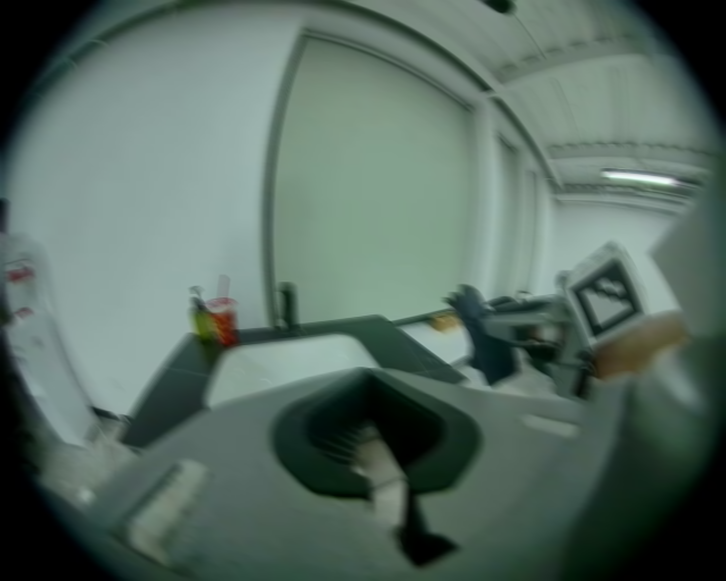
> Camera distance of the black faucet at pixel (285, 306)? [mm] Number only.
525
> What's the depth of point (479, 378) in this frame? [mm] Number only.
1236
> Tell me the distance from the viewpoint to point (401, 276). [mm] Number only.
1076
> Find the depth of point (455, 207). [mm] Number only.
1151
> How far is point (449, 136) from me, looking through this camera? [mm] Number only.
983
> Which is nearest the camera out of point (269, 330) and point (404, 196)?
point (269, 330)
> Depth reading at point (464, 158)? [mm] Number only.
1090
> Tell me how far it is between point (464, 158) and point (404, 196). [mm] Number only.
790
